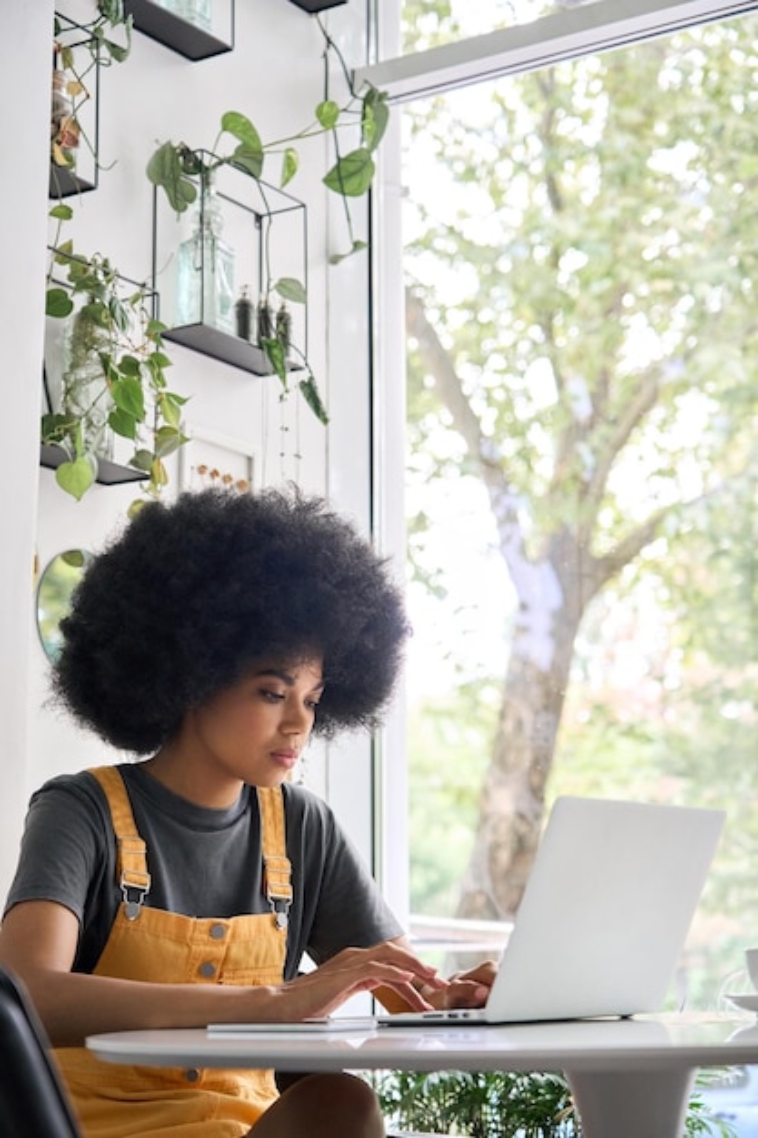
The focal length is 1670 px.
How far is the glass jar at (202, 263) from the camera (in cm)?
344.1
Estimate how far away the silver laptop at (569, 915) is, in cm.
166.5
